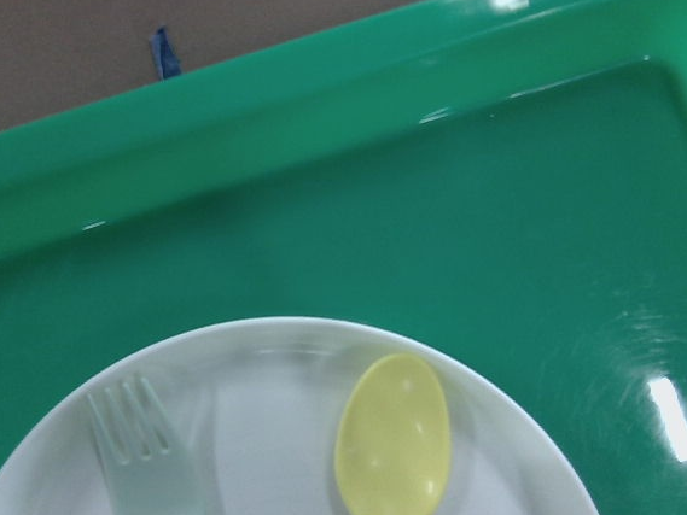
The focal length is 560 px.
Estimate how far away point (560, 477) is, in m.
0.161
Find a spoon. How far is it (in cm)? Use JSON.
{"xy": [393, 445], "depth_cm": 16.4}
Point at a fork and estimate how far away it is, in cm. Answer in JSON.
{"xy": [149, 472], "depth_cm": 16.7}
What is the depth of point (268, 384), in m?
0.171
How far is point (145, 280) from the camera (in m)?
0.176
